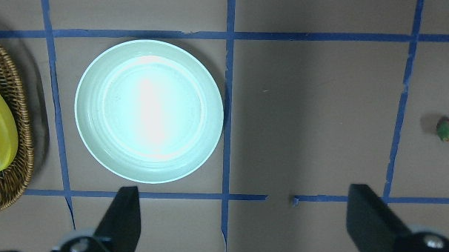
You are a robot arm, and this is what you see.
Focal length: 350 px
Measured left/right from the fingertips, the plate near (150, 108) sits 11.1 centimetres left.
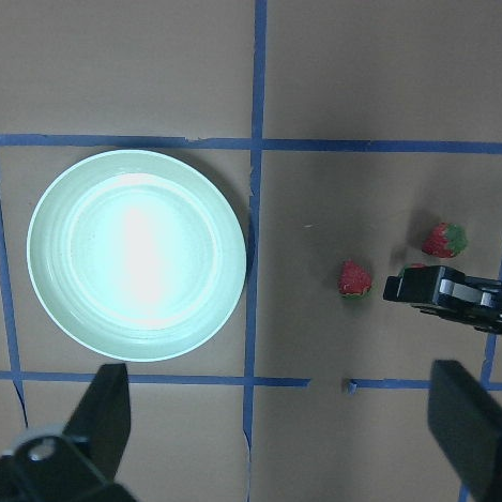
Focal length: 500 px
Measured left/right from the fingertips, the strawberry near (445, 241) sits 15.9 centimetres right.
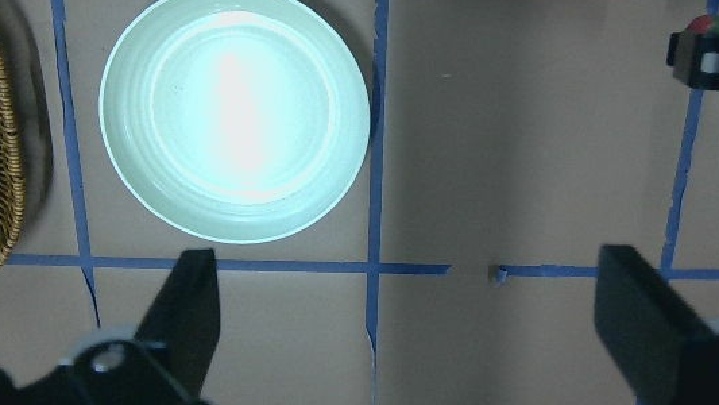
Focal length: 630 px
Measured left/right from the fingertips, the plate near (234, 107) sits 11.3 centimetres left.
